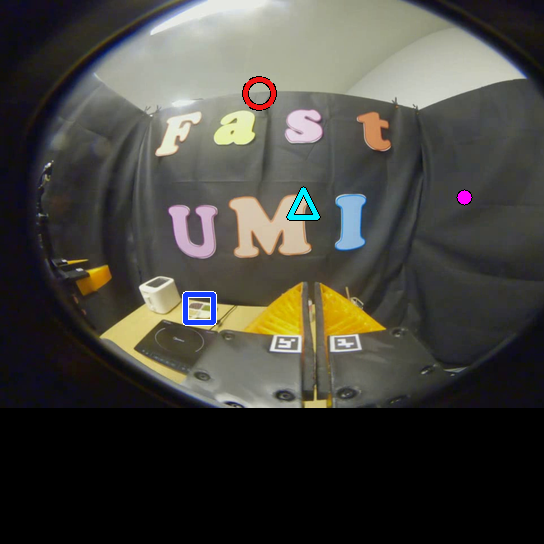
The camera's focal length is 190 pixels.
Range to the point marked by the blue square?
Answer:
0.773 metres
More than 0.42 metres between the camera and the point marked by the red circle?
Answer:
Yes
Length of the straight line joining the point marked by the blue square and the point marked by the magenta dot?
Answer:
1.468 metres
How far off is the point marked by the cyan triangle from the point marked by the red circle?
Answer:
0.831 metres
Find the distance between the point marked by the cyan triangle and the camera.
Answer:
0.861 metres
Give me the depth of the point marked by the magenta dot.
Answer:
0.466 metres
